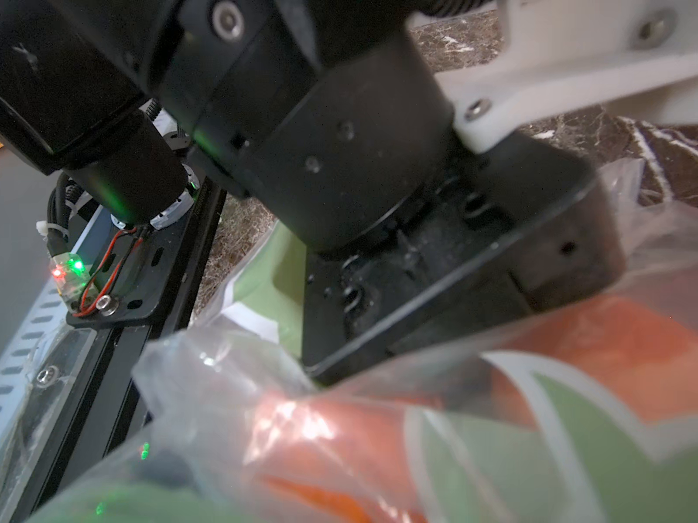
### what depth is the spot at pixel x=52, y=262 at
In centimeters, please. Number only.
19

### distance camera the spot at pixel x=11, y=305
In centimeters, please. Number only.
21

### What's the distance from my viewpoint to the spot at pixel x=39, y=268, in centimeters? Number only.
23

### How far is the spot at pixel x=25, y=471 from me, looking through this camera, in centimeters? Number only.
15

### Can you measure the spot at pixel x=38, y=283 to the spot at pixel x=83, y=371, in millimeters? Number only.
105

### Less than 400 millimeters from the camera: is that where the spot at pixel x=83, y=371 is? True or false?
True

